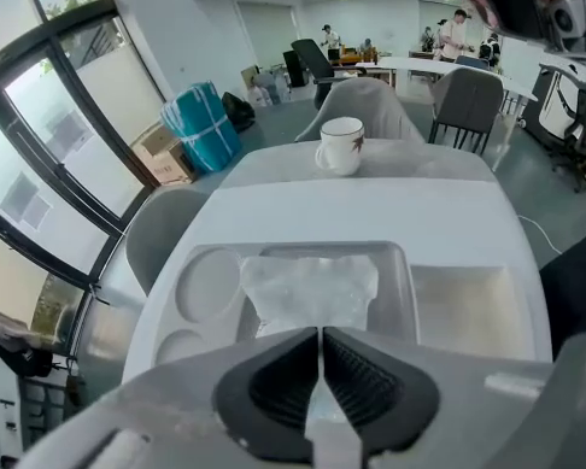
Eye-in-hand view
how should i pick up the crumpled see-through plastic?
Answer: pinch a raised fold gently
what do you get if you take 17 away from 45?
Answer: 28
The white table at (382, 205) or the plain shallow box at (472, 308): which one is farther away from the camera?
Answer: The white table.
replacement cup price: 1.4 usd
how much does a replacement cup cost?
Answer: 1.4 usd
How far is the white mug at (341, 146) from me, looking through this camera?
Answer: 26.8 centimeters.
The point at (300, 106): how much farther than the point at (151, 302)?
Answer: 230.9 centimeters.
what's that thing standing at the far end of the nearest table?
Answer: it's a white mug with a dark rim and a reddish-brown design on its side.
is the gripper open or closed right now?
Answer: it looks closed or very nearly closed, with the black jaw tips almost touching.
